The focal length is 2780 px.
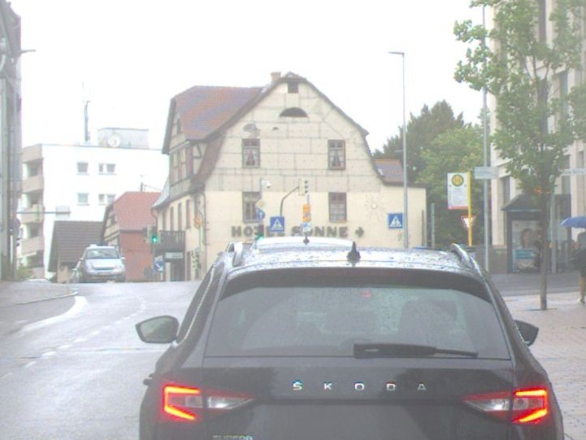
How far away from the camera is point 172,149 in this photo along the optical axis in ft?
35.1

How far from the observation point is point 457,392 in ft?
34.8

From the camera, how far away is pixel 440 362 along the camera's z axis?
10.7 metres

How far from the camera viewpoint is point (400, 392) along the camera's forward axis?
1067 cm

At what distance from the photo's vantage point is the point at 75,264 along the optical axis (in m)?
10.8

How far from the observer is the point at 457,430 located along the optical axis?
10636mm
